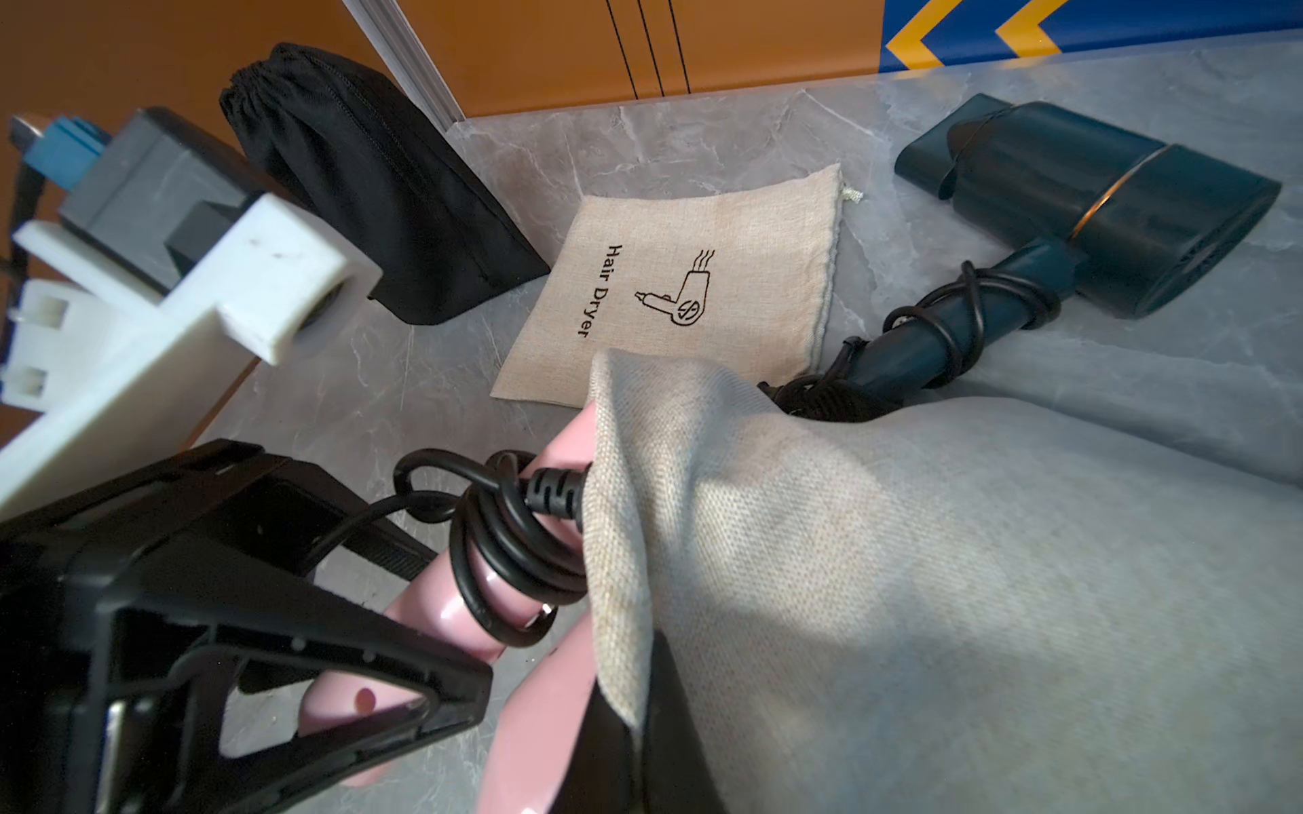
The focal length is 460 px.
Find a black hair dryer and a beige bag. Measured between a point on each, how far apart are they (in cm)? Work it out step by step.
Black hair dryer: pixel (1124, 213), depth ~ 21.5 cm
Beige bag: pixel (703, 278), depth ~ 35.9 cm
Gap across the image ~ 17.8 cm
Depth gap = 35.9 - 21.5 = 14.4 cm
Distance = sqrt(gap across the image**2 + depth gap**2) = sqrt(17.8**2 + 14.4**2) = 22.9 cm
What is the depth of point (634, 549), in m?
0.089
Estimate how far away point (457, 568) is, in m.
0.118
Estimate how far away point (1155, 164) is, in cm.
21.1
